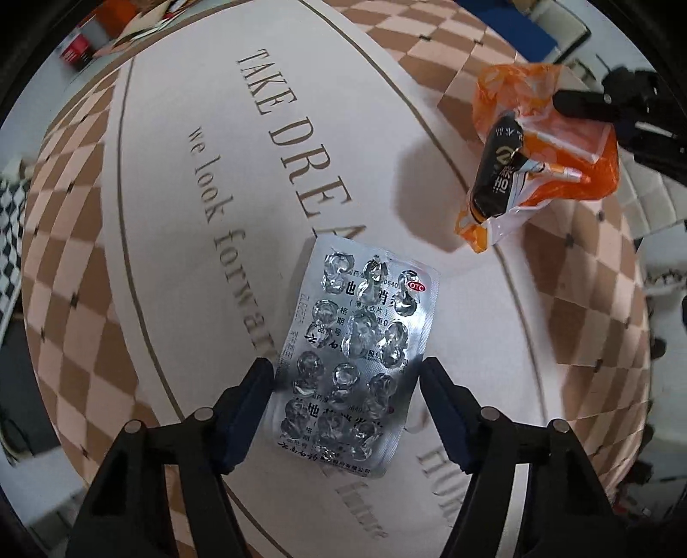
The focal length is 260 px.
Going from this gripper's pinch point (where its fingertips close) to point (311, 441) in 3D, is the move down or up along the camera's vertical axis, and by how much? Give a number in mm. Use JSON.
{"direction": "down", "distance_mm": 43}

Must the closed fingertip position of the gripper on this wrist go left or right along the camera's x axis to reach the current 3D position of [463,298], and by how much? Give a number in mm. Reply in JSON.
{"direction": "right", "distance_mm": 65}

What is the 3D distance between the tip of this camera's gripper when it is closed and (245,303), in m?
0.061

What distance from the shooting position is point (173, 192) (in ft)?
0.473

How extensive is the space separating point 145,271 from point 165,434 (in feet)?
0.404

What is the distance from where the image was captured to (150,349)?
13.3 cm

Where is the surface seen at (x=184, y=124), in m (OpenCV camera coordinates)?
(-0.127, -0.131, 0.149)

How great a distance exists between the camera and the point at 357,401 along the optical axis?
4.79 inches

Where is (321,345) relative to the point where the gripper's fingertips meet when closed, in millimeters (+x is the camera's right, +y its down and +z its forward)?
(-11, -8, -6)

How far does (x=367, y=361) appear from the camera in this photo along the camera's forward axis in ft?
0.404

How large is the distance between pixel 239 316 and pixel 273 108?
14.2cm

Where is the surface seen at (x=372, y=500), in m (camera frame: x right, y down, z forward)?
(0.017, 0.130, 0.125)

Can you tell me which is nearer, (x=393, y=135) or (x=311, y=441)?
(x=311, y=441)

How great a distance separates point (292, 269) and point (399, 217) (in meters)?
0.065

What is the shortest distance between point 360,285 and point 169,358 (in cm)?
12.4

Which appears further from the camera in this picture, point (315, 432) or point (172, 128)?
point (172, 128)

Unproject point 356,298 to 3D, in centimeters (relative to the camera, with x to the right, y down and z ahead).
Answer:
(0.5, 0.4, 12.7)

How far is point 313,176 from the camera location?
0.470 feet

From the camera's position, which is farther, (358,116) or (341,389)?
(358,116)

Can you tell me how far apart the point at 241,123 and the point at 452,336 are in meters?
0.193

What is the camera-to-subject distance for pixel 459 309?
0.136m

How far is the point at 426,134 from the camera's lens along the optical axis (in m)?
0.145

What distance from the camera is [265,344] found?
0.134 m

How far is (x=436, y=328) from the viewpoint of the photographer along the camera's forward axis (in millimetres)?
134
